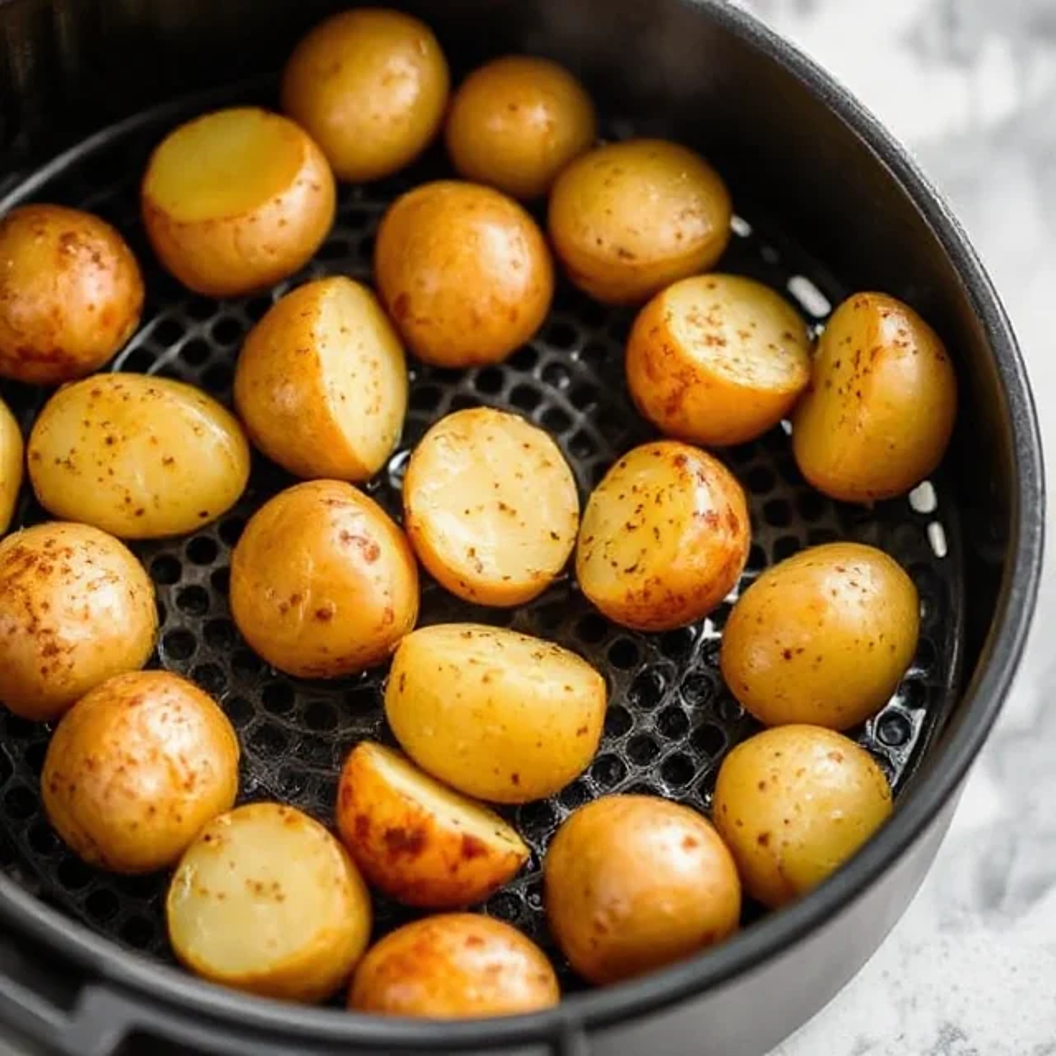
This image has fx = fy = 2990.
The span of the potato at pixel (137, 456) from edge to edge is 31 millimetres.
